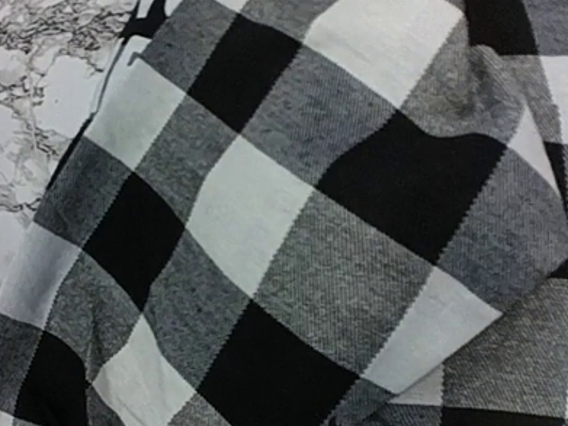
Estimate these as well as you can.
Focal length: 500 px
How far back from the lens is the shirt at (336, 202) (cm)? 12.9
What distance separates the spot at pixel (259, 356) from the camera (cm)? 13.8
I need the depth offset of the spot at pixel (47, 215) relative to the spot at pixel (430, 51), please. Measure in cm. 4.1
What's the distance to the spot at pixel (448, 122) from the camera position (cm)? 13.1
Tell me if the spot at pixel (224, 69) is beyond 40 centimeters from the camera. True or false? False.
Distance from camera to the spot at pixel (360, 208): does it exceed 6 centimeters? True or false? True.
